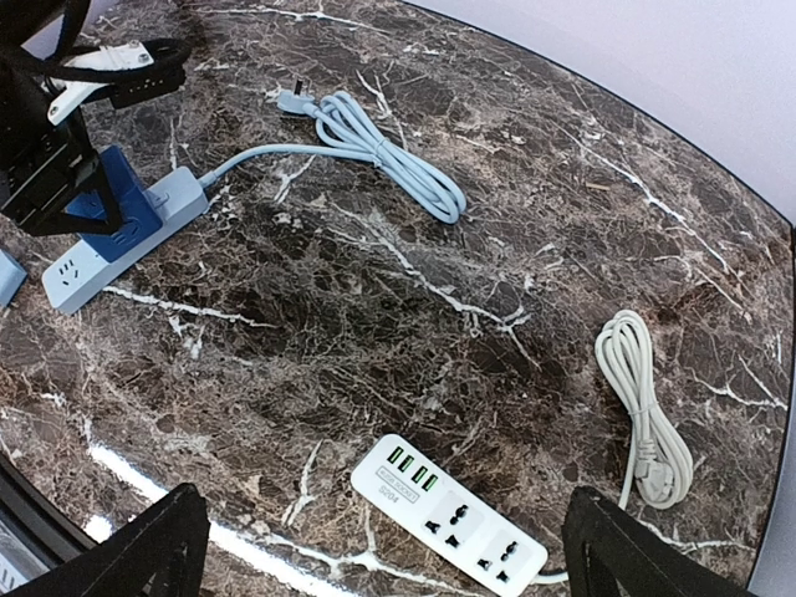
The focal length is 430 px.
Which way, right or left, should you tell someone standing in front of the camera and facing it to turn so the blue cube socket near 139,217 is straight ahead?

right

Suppose the image is rotated so its right edge becomes the top edge. Would the white power strip near 396,478 be below or above the blue cube socket near 139,217?

above

